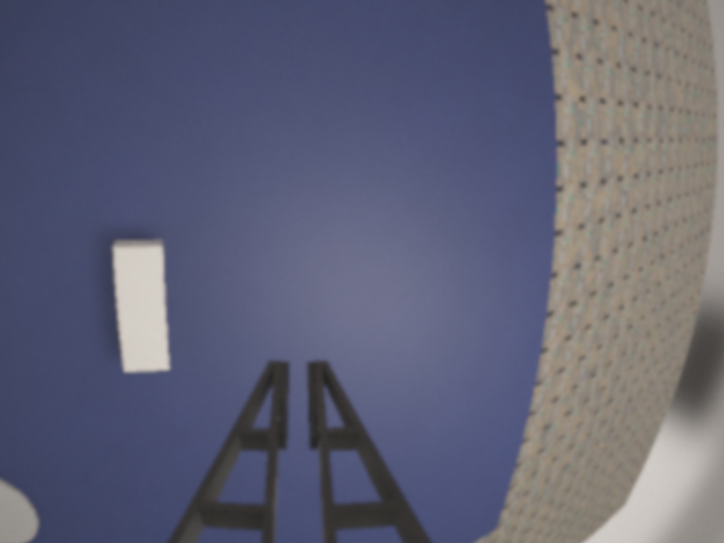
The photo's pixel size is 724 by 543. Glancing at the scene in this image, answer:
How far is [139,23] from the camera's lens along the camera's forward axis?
0.668ft

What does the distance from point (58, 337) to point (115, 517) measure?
0.183 meters

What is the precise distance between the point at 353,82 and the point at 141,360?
23.9 cm

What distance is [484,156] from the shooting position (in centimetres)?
35.3

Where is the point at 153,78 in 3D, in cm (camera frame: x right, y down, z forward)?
(-12.5, -11.7, 21.9)

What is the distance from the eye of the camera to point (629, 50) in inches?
74.94

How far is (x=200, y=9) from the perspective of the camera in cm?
21.8

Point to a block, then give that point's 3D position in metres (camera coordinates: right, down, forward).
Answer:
(141,305), at (-0.135, 0.023, 0.239)

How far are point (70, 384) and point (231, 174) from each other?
0.621ft

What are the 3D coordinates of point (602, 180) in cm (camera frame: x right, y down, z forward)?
(128.2, -43.7, 198.5)

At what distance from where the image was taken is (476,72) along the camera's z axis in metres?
0.327

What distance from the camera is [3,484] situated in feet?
0.755

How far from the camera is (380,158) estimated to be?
306 millimetres

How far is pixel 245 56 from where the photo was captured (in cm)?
24.1
